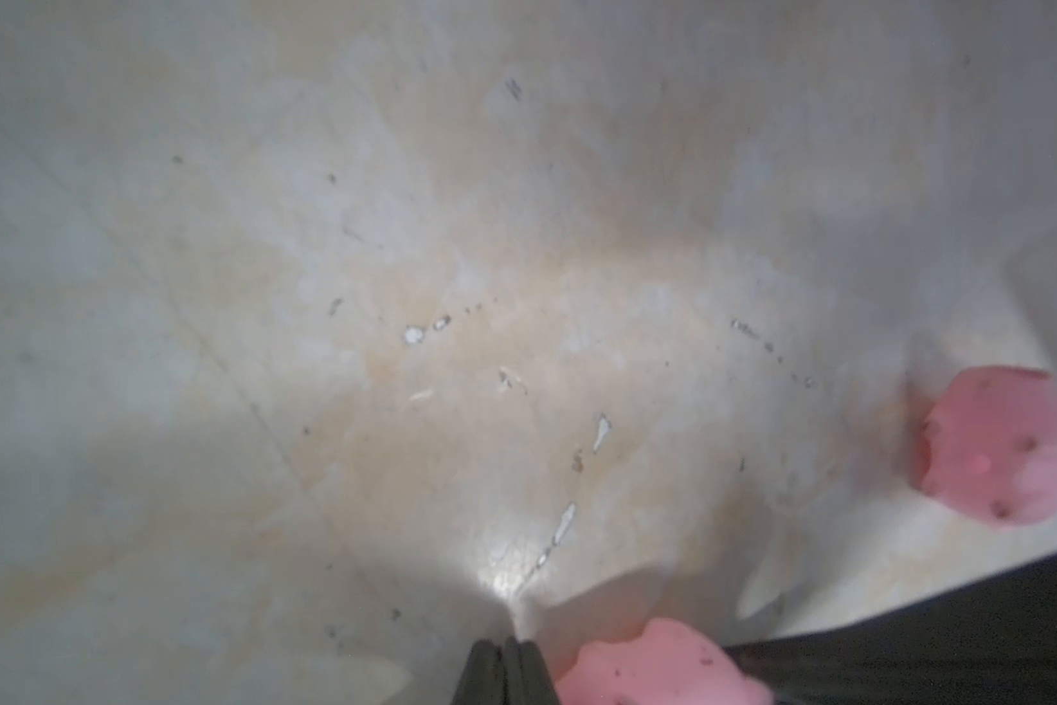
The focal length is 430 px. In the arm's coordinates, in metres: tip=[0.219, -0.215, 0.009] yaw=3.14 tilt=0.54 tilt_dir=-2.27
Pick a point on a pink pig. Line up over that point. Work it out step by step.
Pink pig: at (659, 700)
Where the gripper would land: (489, 648)
Offset right in the picture ≈ 0.024 m
Offset up in the picture ≈ 0.000 m
Picture right, in the arm's axes = (cos(yaw), sin(yaw)) = (cos(3.14), sin(3.14)) = (-1.000, 0.002)
Picture up, in the arm's axes = (-sin(yaw), cos(yaw)) = (-0.002, -1.000)
Move = offset right * picture right + offset up * picture up = 0.024 * (-1.000, 0.002) + 0.000 * (-0.002, -1.000) = (-0.024, 0.000) m
Target = tip + move = (0.219, -0.215) + (-0.024, 0.000) = (0.195, -0.215) m
Length of the move = sqrt((-0.024)^2 + 0.000^2) = 0.024 m
Lined up before the move (within 0.02 m)? 0.024 >= 0.02, so no
